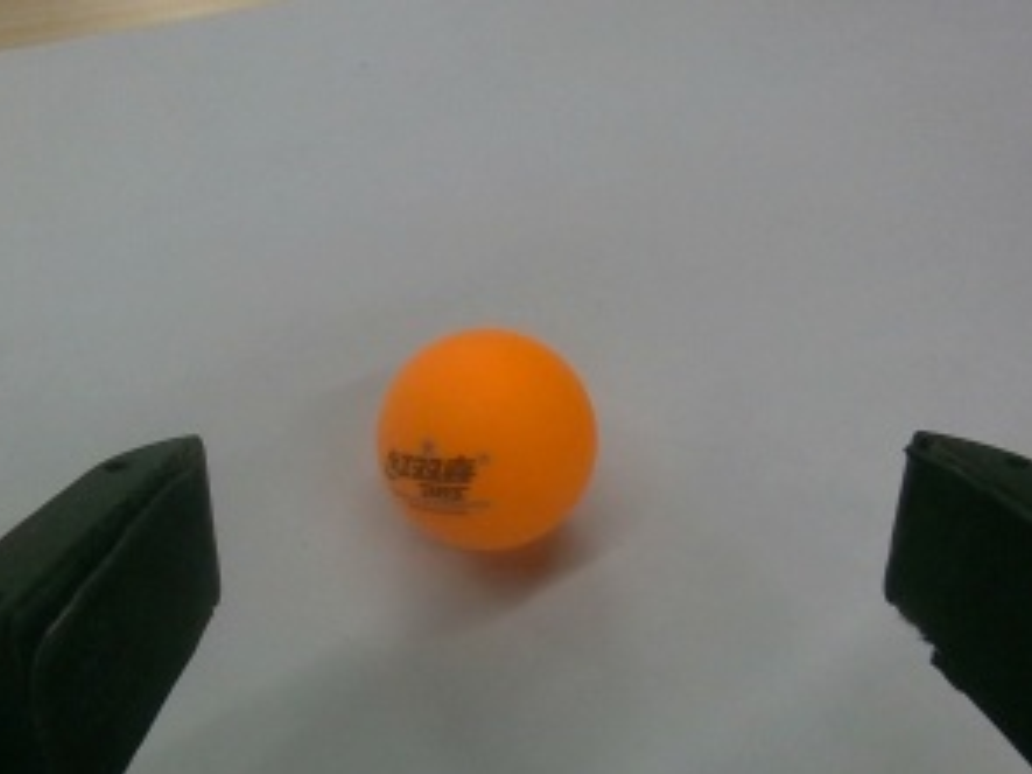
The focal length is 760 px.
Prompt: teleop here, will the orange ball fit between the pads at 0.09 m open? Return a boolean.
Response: True

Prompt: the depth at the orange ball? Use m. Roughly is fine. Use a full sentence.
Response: Along the camera's viewing axis, the orange ball is 0.12 m out.

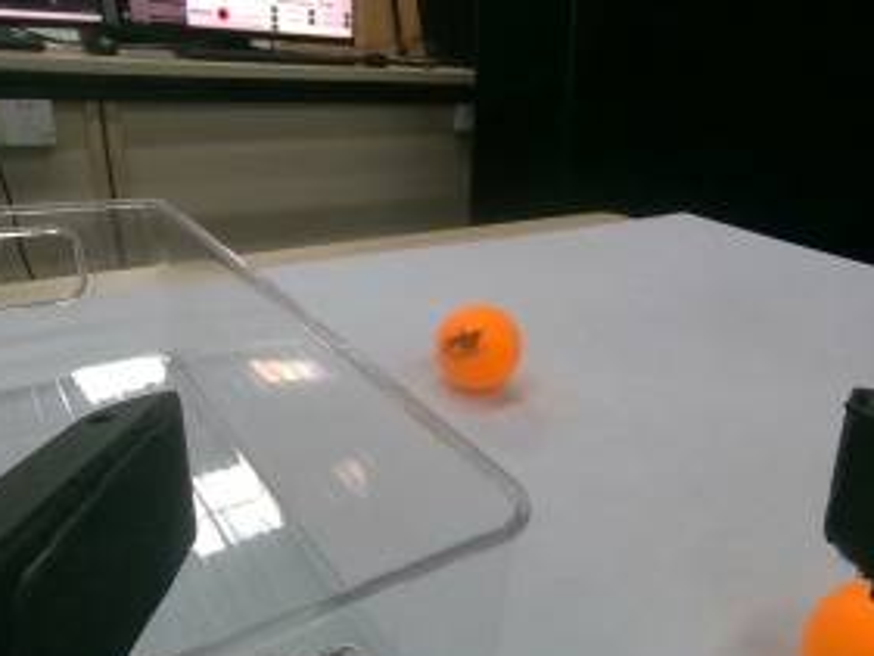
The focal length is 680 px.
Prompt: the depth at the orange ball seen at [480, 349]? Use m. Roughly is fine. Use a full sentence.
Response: Along the camera's viewing axis, the orange ball seen at [480, 349] is 0.30 m out.

